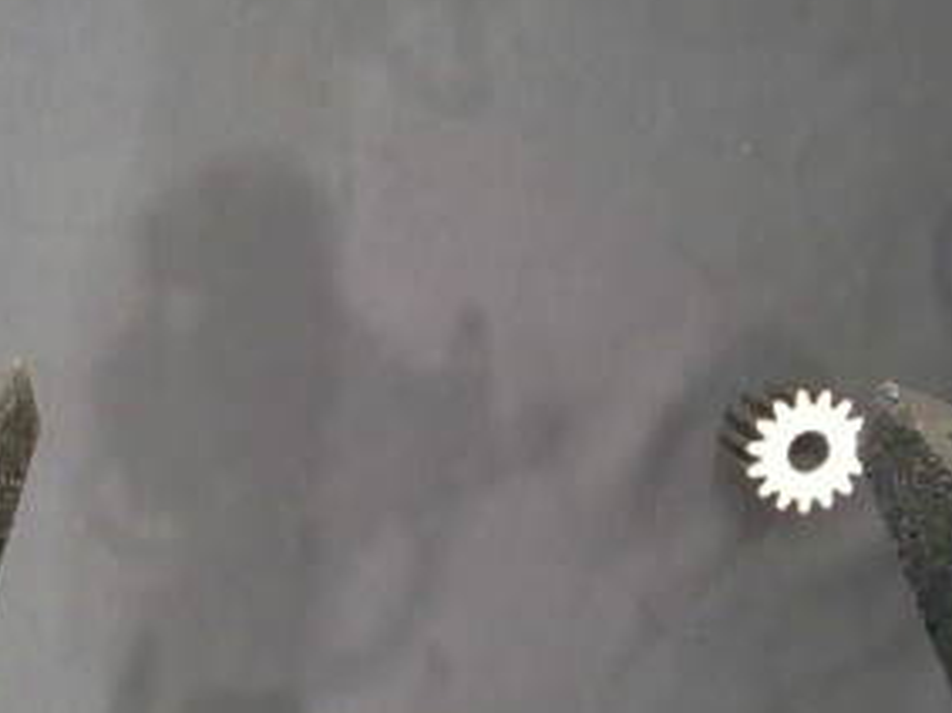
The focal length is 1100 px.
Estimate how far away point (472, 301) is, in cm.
37.0
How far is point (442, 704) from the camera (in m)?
0.403
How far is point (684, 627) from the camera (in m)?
0.403
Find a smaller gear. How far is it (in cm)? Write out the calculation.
Position in the image: (788, 438)
Edge pixels: (792, 391), (792, 509)
Apparent size = 509 - 391 = 118 px
Physical size ≈ 4.0 cm
Depth = focal length × physical size / apparent size = 1100 × 4.0 / 118 = 37.3 cm
